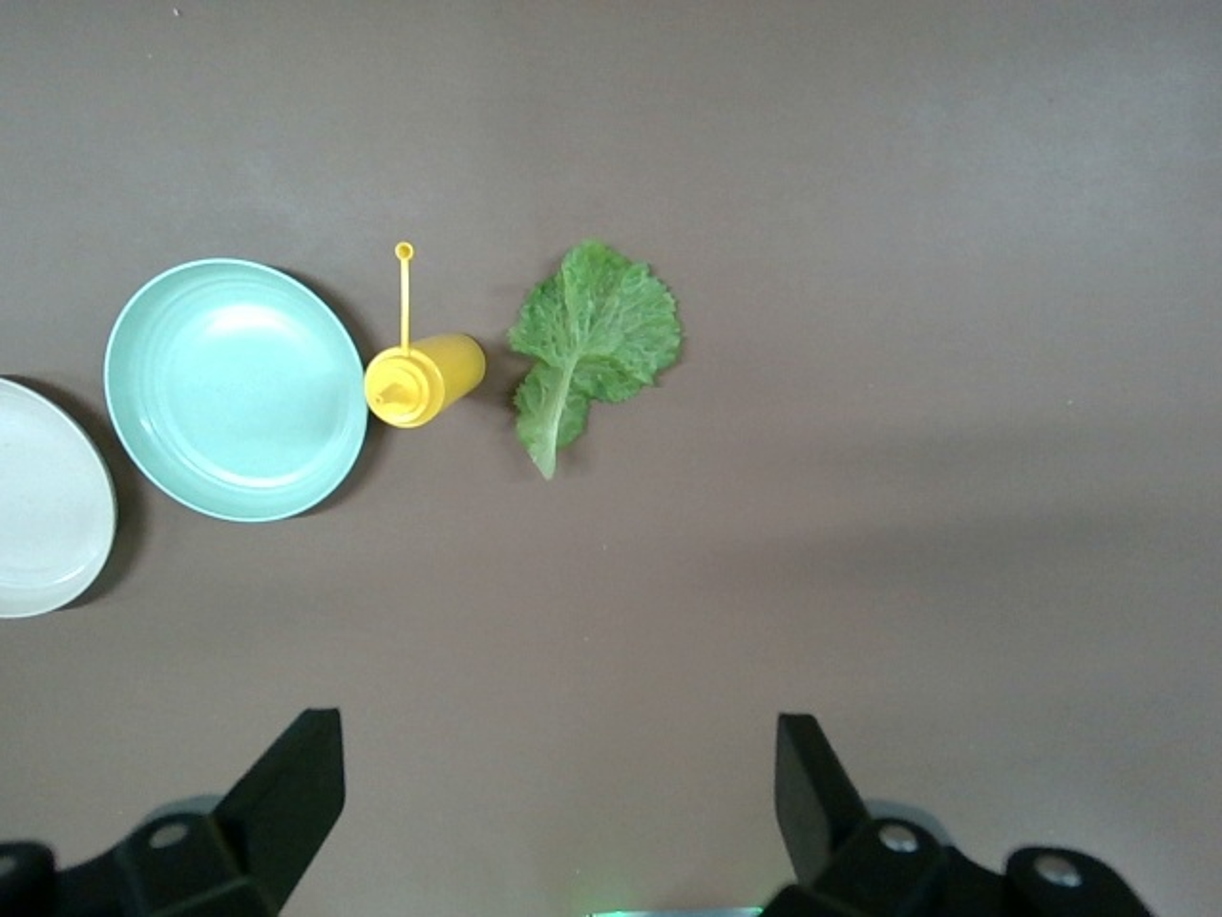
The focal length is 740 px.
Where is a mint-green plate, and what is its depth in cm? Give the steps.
Position in the image: (235, 373)
Edges: (235, 260), (235, 520)
Size in the image = 520 − 260 = 260 px
Actual size ≈ 19.7 cm
Distance from the camera = focal length × actual size / size in the image = 740 × 19.7 / 260 = 56.1 cm
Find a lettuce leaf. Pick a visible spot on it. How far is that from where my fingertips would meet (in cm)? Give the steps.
Where the fingertips would meet: at (567, 730), depth ≈ 16.4 cm
Lettuce leaf: at (600, 329), depth ≈ 54.4 cm
Forward = object depth − fingertip depth = 54.4 − 16.4 = 38.0 cm
Right of the fingertips ≈ -0.1 cm
Down from the fingertips ≈ -15.7 cm
Straight-line distance = √(forward² + right² + down²) = √(38.0² + (-0.1)² + (-15.7)²) = 41.1 cm
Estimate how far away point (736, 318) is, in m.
0.56
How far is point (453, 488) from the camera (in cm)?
59.2
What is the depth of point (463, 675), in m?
0.63
